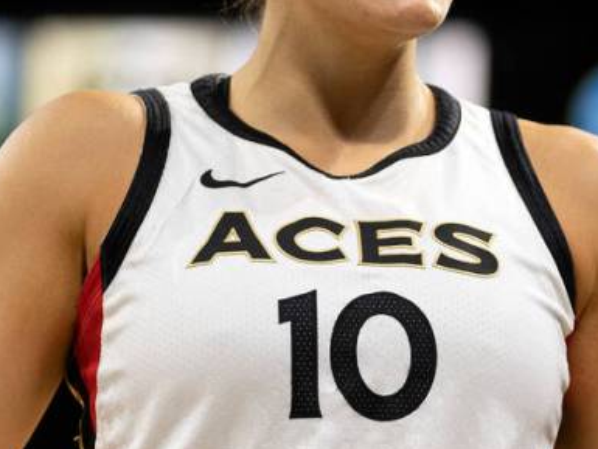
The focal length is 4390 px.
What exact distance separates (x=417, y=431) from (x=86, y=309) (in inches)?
16.0

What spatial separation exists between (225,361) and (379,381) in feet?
0.48

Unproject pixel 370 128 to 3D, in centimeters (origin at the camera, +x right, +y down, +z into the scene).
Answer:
(7, -10, 457)

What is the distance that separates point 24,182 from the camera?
4.33 m

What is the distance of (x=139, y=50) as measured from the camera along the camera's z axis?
52.6ft

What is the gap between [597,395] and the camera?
448cm

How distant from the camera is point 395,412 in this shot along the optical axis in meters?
4.10

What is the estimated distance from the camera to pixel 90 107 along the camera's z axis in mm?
4441

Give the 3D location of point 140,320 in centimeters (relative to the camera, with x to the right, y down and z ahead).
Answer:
(-15, 9, 418)

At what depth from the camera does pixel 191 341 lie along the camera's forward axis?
4.12 meters

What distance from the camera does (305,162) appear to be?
4457 millimetres

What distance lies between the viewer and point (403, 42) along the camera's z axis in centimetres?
459

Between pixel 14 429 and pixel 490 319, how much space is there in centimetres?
52

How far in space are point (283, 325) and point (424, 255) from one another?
21 centimetres

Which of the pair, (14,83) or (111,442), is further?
(14,83)

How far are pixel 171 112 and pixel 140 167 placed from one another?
146 millimetres

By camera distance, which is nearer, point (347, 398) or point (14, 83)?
point (347, 398)

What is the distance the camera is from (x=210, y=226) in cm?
429

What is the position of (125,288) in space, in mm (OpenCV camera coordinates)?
(-167, 61, 4226)

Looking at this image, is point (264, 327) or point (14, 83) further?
point (14, 83)

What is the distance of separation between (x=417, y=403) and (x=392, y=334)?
3.0 inches
